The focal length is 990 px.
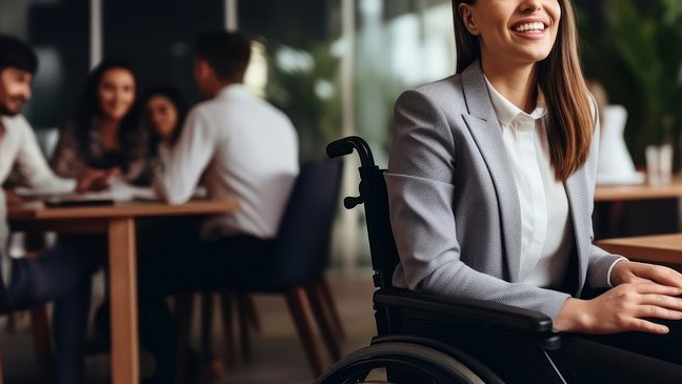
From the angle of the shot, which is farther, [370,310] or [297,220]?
[370,310]

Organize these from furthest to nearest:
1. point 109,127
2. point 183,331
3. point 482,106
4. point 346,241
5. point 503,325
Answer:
point 346,241
point 109,127
point 183,331
point 482,106
point 503,325

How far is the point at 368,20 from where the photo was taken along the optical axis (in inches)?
286

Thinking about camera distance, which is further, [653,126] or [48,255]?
[653,126]

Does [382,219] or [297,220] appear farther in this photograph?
[297,220]

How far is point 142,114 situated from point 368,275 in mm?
3020

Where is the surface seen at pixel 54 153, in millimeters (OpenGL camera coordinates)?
(-1318, 180, -4576)

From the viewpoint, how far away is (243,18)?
22.7 feet

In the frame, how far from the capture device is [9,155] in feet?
13.5

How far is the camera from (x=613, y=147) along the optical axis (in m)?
4.49

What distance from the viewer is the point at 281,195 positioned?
369cm

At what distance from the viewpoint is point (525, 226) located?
1668 mm

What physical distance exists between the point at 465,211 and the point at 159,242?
2.66m

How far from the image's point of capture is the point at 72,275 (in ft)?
10.3

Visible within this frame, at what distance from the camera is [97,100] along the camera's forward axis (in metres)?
4.44

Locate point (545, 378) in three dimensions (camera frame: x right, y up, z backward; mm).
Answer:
(301, -273, -1456)

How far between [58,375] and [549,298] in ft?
6.71

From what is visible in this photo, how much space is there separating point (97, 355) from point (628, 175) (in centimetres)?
254

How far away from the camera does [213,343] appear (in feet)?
15.4

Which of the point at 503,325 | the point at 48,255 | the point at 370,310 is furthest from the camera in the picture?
the point at 370,310

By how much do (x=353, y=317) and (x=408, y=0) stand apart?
2.95 metres

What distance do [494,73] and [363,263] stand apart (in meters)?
5.55

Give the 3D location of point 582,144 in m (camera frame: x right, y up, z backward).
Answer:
(0.42, 0.08, -1.72)
